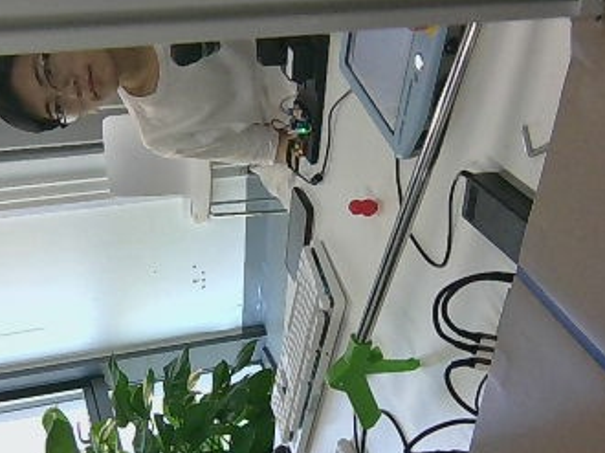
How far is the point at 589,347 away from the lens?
1.968 ft

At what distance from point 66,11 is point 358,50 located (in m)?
0.642

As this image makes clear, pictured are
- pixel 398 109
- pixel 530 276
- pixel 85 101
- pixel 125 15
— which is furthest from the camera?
pixel 85 101

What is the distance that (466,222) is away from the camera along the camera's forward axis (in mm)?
861

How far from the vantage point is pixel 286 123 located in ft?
5.007

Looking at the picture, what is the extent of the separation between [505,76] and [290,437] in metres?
0.894

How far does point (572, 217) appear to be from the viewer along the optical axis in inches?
23.68

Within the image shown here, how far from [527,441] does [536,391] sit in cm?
4.9

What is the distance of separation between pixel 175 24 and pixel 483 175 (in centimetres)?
44.5

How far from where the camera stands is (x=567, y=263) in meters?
0.613

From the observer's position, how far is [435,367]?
95.6 centimetres

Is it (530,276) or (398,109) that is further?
(398,109)

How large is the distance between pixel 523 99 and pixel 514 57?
0.040 meters

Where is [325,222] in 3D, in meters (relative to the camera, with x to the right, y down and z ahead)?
(0.034, -0.005, 1.269)

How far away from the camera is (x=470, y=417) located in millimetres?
878

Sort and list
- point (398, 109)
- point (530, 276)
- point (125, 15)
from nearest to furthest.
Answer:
1. point (125, 15)
2. point (530, 276)
3. point (398, 109)

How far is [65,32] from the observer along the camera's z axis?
0.428 metres

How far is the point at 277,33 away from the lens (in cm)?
46.6

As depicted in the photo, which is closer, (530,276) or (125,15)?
(125,15)

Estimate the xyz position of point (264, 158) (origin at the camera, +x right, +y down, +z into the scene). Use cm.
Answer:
(-7.1, -12.7, 160.7)

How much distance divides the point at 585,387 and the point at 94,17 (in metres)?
0.416

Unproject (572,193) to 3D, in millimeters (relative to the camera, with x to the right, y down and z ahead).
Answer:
(188, -22, 599)
